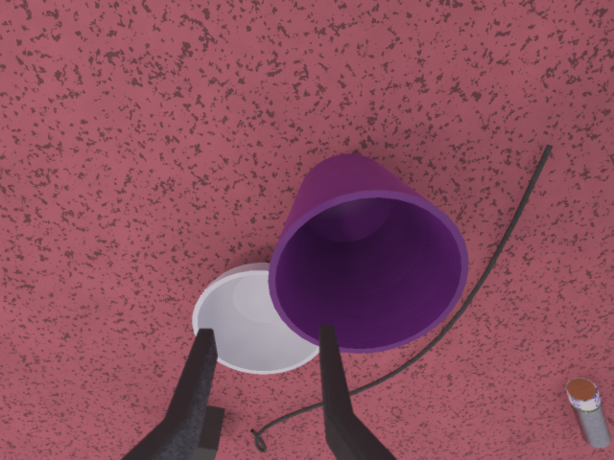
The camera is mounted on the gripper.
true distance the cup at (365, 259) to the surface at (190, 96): 5.1 inches
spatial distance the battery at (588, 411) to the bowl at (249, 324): 10.7 inches
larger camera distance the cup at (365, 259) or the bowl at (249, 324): the bowl
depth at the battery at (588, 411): 11.9 inches
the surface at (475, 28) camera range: 7.4 inches
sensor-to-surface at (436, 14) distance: 7.3 inches
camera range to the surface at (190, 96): 7.9 inches
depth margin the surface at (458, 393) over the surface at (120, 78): 4.9 inches
